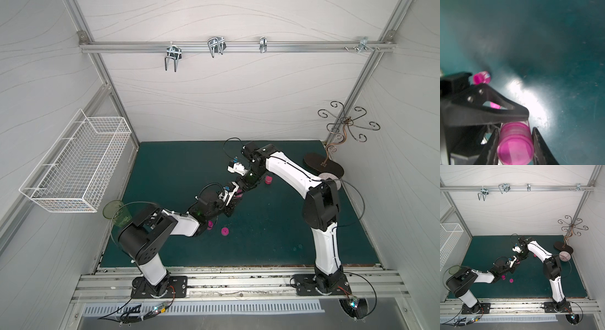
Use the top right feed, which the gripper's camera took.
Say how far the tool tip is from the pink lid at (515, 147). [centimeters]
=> 1.8 cm.
